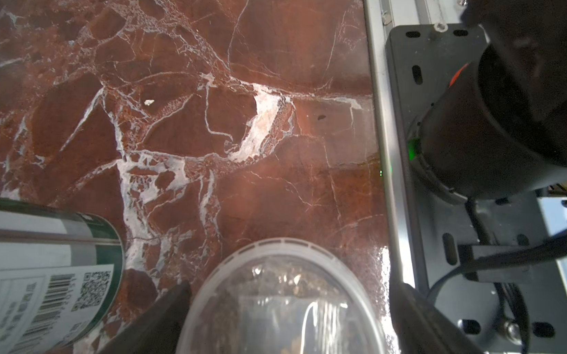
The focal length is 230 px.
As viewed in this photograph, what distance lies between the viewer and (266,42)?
0.640 ft

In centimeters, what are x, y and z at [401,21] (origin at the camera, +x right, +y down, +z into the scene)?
(10.1, -12.5, 18.8)

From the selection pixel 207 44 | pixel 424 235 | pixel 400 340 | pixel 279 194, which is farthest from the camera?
pixel 207 44

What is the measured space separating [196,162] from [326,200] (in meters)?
0.097

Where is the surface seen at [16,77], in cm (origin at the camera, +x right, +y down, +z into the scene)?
(-23.7, -8.3, 20.8)

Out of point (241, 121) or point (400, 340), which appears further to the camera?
point (241, 121)

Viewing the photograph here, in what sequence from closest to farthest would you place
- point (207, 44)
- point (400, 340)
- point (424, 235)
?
point (400, 340), point (424, 235), point (207, 44)

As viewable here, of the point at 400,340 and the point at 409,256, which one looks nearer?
the point at 400,340

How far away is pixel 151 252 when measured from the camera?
155mm

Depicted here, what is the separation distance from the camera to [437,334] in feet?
0.224

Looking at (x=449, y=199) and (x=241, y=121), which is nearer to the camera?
(x=449, y=199)

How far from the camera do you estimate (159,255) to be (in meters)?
0.154

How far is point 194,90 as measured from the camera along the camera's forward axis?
188 millimetres

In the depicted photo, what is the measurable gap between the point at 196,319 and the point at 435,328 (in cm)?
7.8

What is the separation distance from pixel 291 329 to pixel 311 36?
0.647 ft

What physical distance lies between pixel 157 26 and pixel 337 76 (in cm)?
17.2

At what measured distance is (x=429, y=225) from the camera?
0.433ft

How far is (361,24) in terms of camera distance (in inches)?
7.54

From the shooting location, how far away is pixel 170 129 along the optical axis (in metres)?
0.179

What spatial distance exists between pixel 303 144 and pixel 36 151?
0.683 feet

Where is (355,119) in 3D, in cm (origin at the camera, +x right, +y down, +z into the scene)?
(5.4, -4.0, 16.8)

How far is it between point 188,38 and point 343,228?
200 mm

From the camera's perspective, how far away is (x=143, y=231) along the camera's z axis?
15.9 cm
